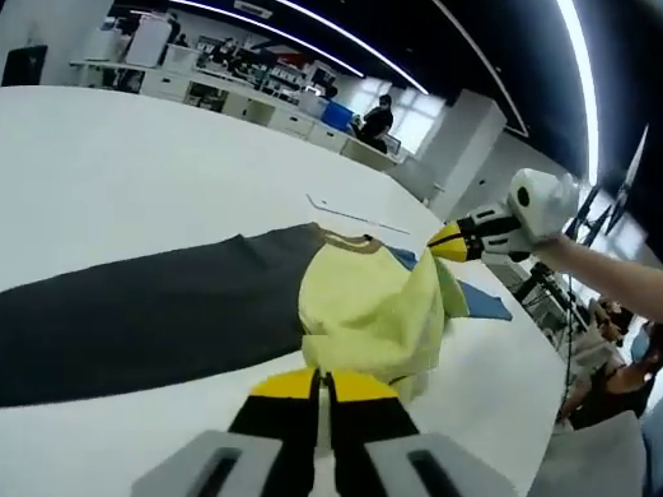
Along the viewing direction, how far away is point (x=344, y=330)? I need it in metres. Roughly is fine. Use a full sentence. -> Measured from the camera, point (x=344, y=330) is 0.24m away.
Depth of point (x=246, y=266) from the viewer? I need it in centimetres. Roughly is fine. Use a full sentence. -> From the lens, point (x=246, y=266) is about 27cm away.
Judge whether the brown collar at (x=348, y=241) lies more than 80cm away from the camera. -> no
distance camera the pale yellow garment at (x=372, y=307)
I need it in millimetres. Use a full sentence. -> The pale yellow garment at (x=372, y=307) appears at a camera distance of 293mm.
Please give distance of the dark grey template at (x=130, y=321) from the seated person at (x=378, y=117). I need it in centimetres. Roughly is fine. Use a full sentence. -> Between the dark grey template at (x=130, y=321) and the seated person at (x=378, y=117), the distance is 369cm.
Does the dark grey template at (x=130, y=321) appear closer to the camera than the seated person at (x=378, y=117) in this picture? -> yes
